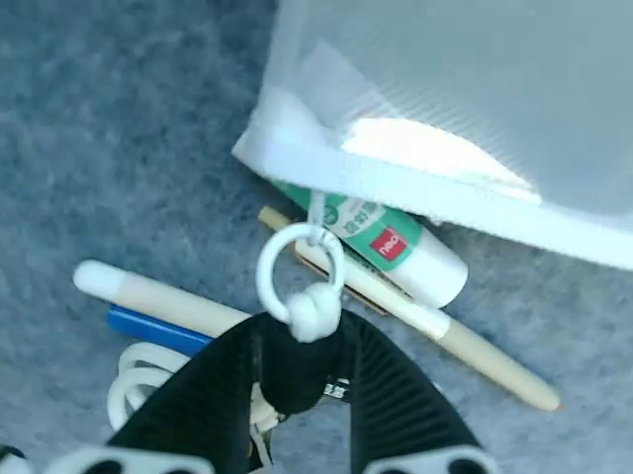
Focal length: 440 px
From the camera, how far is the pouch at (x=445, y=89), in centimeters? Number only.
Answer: 13.1
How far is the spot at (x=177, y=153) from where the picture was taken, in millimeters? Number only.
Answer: 140
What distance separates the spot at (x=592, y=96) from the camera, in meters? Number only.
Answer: 0.132
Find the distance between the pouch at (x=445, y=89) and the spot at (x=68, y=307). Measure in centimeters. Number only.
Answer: 15.3
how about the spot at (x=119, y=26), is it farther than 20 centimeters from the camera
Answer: No.
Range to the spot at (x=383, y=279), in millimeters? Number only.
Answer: 151
